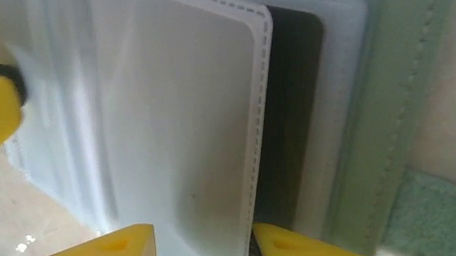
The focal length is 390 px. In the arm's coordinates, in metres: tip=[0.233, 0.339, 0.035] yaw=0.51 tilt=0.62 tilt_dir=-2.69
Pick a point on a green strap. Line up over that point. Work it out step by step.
Green strap: at (445, 224)
Spot straight below the gripper: (218, 222)
Gap right in the picture: about 0.047 m
Gap up in the picture: about 0.012 m
Picture right, in the arm's axes = (cos(yaw), sin(yaw)) = (cos(0.51), sin(0.51)) = (0.873, 0.488)
Picture up, in the arm's axes = (-sin(yaw), cos(yaw)) = (-0.488, 0.873)
Move = gap right * picture right + gap up * picture up = 0.047 * (0.873, 0.488) + 0.012 * (-0.488, 0.873) = (0.035, 0.033) m
Goal = tip + move = (0.233, 0.339) + (0.035, 0.033) = (0.268, 0.372) m
Distance to move = sqrt(0.035^2 + 0.033^2) = 0.048 m
Lined up already (within 0.02 m)? 0.048 >= 0.02, so no
